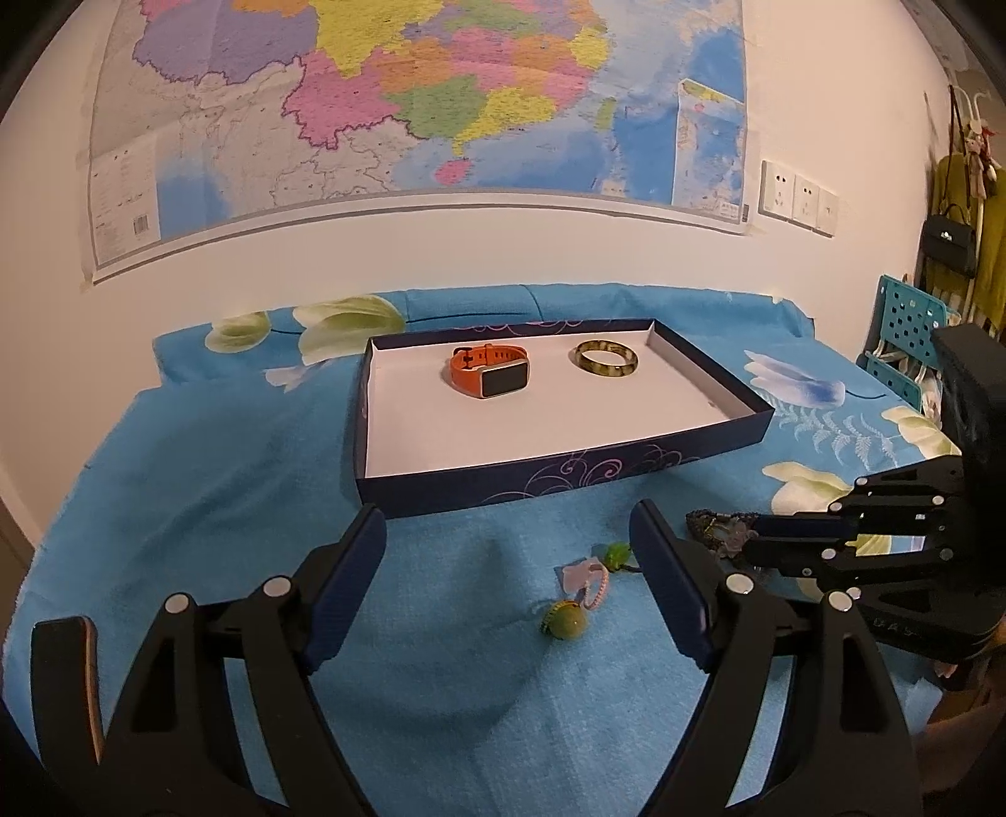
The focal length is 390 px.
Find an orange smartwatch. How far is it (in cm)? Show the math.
Position in the image: (487, 370)
Endpoints: (451, 375), (529, 364)
Apparent span = sqrt((529 - 451)^2 + (375 - 364)^2) = 79 px
Physical span: about 6.2 cm
Depth = focal length * physical span / apparent span = 390 * 6.2 / 79 = 30.6 cm
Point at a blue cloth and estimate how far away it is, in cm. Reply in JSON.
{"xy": [452, 707], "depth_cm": 11.5}
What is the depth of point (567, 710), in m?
0.12
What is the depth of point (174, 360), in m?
0.33
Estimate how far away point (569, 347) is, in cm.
37.6
